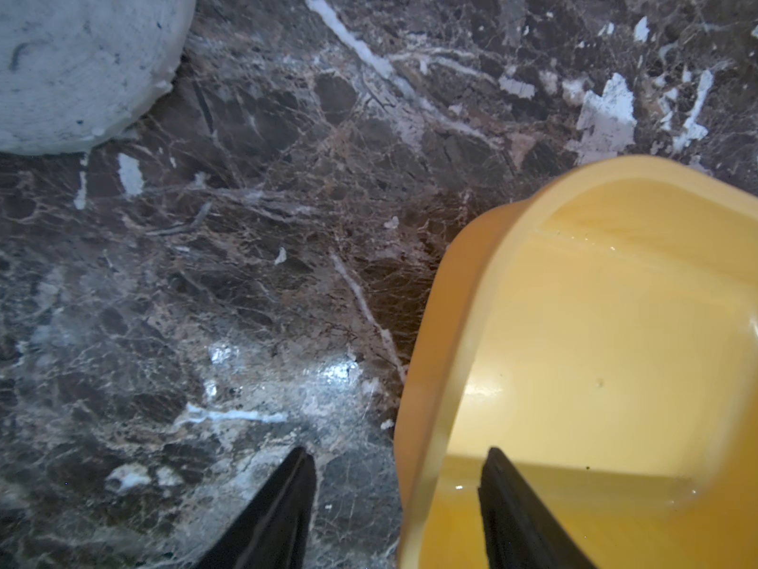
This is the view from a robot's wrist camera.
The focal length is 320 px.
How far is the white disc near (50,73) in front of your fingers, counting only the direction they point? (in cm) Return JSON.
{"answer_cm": 5.3}
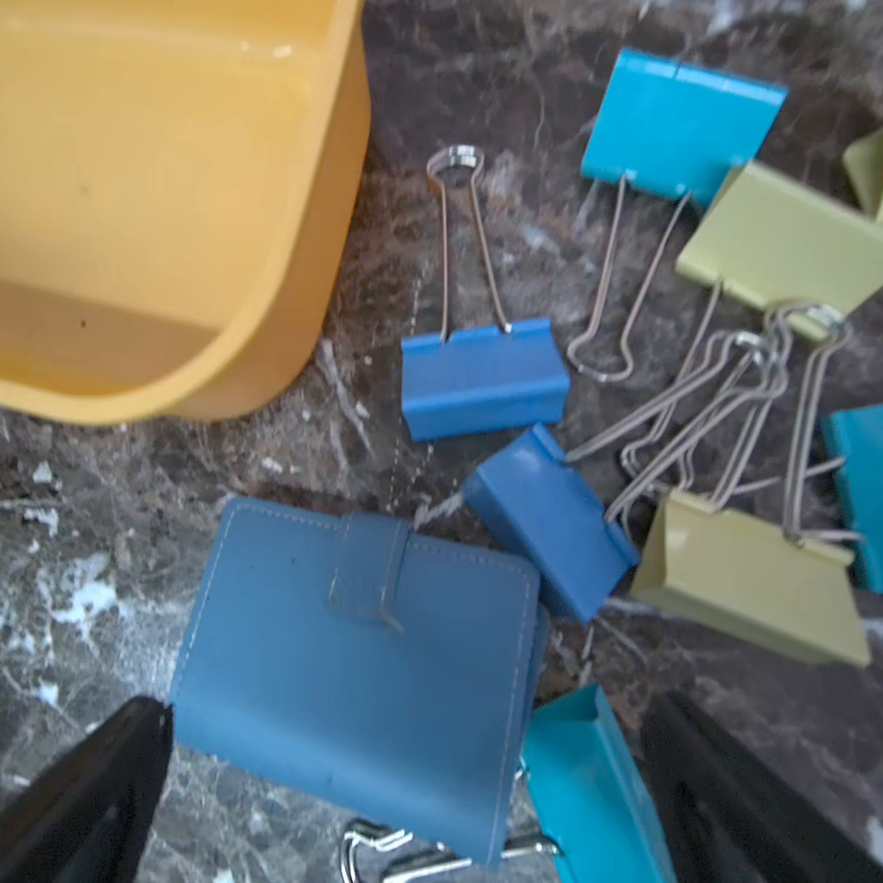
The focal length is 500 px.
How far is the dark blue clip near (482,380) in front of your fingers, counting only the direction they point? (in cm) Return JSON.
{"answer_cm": 8.2}
